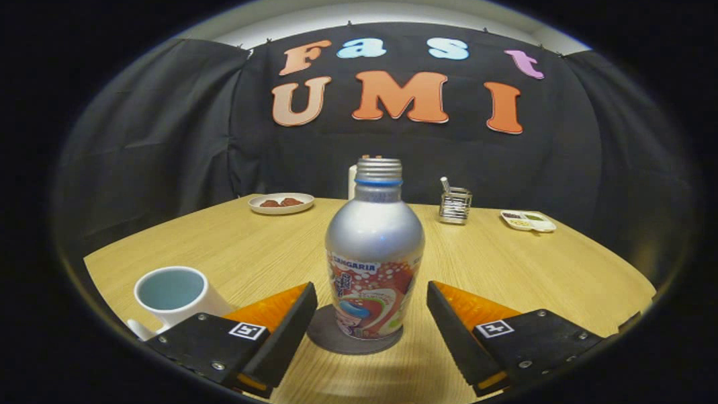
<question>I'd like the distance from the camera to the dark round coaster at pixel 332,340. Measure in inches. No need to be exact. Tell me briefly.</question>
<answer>The camera is 5 inches from the dark round coaster at pixel 332,340.</answer>
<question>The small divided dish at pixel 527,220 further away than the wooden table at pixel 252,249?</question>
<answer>Yes</answer>
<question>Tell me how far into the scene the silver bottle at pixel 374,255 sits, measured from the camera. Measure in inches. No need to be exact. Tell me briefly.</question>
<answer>Its depth is about 4 inches.</answer>
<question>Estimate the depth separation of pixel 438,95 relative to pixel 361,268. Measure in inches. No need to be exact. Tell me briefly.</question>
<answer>by 22 inches</answer>
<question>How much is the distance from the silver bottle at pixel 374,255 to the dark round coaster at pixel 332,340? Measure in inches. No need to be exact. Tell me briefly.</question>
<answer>Roughly 5 inches in a straight line.</answer>
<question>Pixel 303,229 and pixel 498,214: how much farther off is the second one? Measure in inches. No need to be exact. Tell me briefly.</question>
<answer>Depth difference is 6 inches.</answer>
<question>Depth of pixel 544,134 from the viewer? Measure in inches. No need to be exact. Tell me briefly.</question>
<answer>23 inches from the camera.</answer>
